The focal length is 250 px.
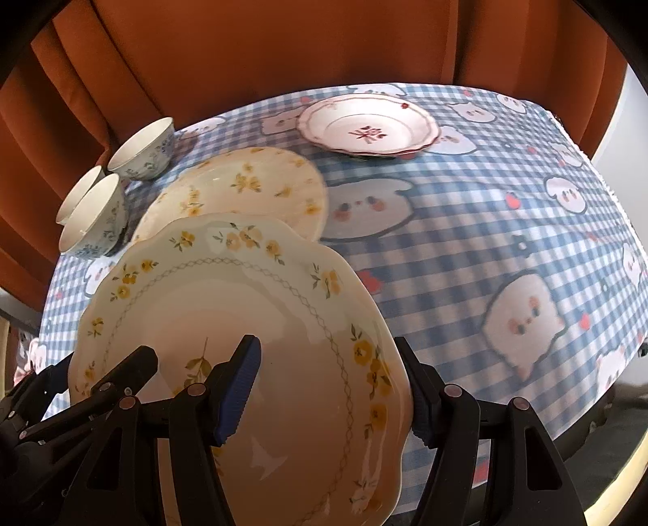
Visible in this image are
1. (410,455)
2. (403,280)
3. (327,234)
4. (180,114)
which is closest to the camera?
(410,455)

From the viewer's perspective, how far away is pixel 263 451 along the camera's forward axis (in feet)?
0.340

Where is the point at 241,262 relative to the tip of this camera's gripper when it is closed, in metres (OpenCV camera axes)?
(-0.046, -0.045, 0.005)

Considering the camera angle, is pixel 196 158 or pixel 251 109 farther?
pixel 251 109

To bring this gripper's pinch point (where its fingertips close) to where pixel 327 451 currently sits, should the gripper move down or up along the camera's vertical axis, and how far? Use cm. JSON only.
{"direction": "down", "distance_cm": 4.1}

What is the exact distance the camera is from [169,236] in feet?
0.440

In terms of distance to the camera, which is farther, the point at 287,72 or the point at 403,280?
the point at 287,72

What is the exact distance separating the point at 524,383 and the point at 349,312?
6.80 inches

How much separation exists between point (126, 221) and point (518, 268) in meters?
0.444

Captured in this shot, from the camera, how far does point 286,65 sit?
32.7 centimetres

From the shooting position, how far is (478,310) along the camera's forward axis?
173 millimetres

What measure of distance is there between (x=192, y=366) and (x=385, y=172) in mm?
255

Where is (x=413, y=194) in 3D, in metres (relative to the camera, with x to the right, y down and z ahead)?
(0.093, -0.085, 0.233)

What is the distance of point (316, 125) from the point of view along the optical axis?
280mm

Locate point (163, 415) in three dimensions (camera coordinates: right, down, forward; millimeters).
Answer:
(-53, 46, 61)

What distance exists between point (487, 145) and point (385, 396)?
1.242ft

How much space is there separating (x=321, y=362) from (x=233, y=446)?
71mm

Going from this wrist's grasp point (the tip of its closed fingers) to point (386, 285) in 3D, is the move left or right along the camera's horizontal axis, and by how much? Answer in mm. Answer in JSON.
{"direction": "right", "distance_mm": 49}

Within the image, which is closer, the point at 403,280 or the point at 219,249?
the point at 219,249

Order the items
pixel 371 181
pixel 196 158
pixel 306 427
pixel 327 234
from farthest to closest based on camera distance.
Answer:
pixel 196 158 > pixel 371 181 > pixel 327 234 > pixel 306 427

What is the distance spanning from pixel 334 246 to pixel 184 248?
0.122m

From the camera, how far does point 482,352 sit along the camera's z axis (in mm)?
157

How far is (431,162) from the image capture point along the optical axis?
0.843ft

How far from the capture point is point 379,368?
8.9 cm

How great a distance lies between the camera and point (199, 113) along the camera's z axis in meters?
0.376

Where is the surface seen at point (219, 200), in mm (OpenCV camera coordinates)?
(-111, -83, 246)

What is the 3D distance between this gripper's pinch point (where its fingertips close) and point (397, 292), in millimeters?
86
